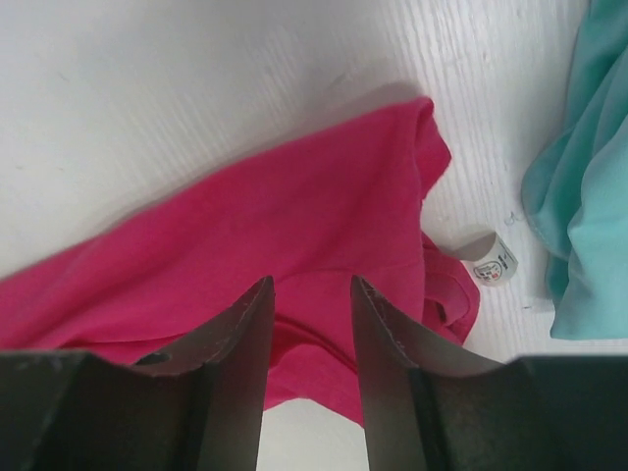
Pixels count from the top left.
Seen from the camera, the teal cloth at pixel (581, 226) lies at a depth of 15 centimetres.
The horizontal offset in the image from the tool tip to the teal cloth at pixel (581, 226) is 11 centimetres to the right.
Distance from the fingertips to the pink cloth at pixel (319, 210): 4 centimetres.
